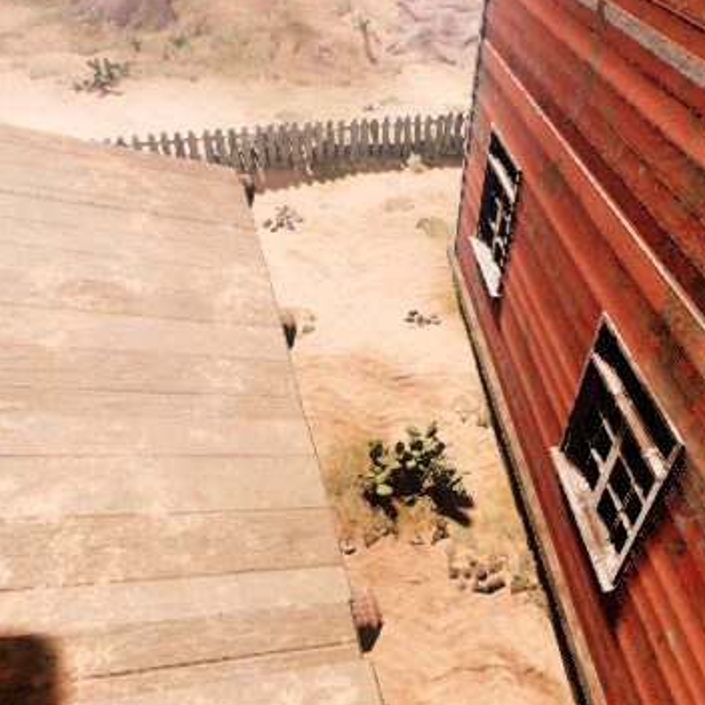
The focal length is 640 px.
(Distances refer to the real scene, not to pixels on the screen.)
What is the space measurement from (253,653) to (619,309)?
346 cm

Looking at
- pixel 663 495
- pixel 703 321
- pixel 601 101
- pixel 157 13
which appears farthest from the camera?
pixel 157 13

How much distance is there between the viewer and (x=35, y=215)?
411cm

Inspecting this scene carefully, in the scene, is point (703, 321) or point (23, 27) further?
point (23, 27)

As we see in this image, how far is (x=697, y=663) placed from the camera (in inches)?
129

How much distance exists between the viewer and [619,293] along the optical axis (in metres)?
4.38

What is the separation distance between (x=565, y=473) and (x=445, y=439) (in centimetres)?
296

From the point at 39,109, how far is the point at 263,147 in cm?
566

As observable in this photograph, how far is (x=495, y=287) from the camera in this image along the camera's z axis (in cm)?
762

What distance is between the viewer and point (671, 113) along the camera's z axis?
12.4ft

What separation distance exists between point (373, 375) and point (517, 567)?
3614 mm

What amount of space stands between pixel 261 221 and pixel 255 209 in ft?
1.50

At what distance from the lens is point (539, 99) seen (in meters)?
6.21

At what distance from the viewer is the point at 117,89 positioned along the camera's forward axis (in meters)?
17.6

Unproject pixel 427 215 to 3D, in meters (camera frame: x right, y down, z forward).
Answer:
(1.55, -2.61, 12.78)

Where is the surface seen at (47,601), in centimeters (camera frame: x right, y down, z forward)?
(-96, 81, 215)

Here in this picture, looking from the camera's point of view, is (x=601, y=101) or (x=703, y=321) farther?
(x=601, y=101)

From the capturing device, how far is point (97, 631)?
207 cm

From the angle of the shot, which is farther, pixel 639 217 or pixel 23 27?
pixel 23 27

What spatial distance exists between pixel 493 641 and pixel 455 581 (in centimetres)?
76

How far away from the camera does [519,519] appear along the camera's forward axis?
708cm

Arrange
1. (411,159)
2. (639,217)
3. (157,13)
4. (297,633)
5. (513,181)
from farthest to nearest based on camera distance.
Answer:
(157,13) → (411,159) → (513,181) → (639,217) → (297,633)

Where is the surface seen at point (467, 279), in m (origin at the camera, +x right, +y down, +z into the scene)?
(1.72, -1.02, 9.32)
